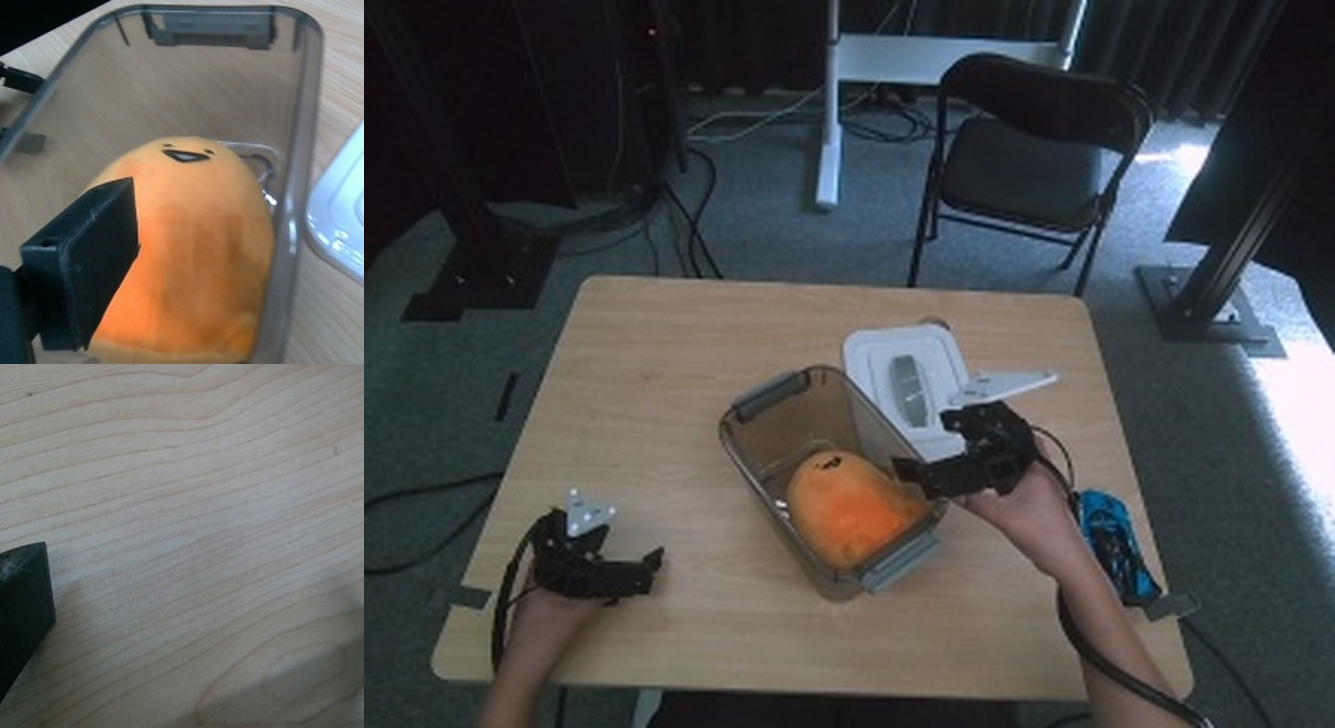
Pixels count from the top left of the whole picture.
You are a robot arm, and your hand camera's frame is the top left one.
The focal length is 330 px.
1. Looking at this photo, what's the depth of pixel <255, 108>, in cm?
33.9 centimeters
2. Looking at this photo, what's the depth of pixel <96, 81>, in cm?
27.1 centimeters
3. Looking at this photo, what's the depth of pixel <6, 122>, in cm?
41.8 centimeters
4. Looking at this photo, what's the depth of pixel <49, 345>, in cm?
7.2 centimeters
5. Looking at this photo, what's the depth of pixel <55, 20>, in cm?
65.3 centimeters
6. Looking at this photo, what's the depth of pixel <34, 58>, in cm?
48.1 centimeters
